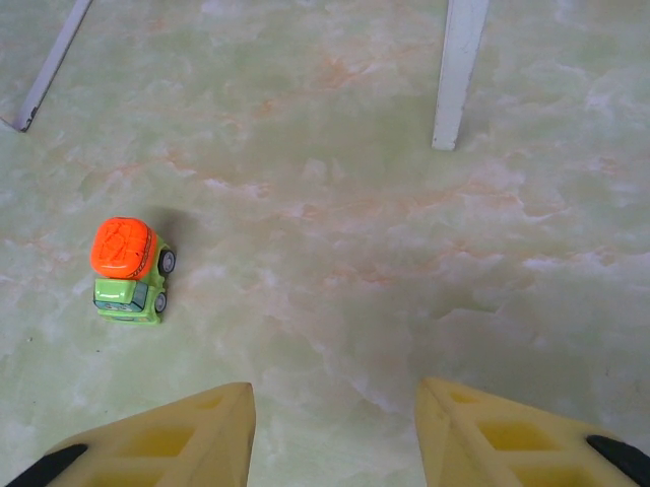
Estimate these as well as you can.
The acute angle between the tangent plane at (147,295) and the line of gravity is 10°.
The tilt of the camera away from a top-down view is 22°.
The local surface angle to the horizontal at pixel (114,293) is 17°.
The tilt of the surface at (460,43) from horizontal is 89°.
